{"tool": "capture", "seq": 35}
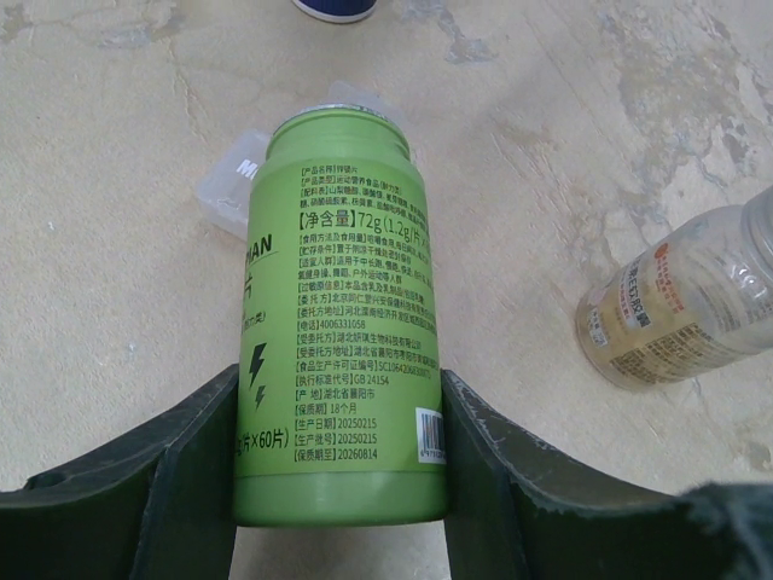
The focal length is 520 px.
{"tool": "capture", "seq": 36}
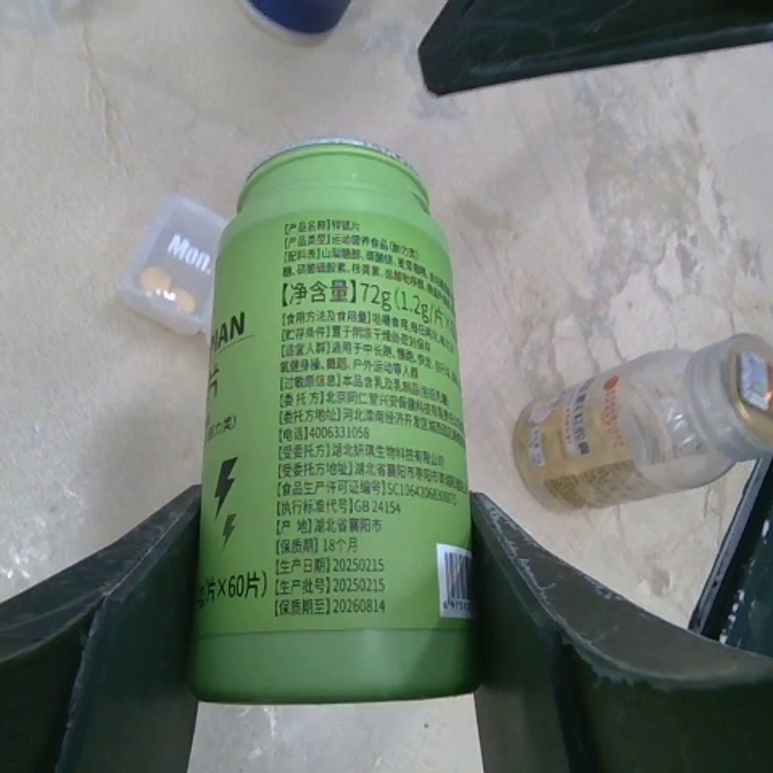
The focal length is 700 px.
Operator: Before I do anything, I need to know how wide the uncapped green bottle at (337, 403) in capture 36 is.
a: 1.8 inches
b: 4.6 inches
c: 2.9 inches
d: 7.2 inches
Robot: a
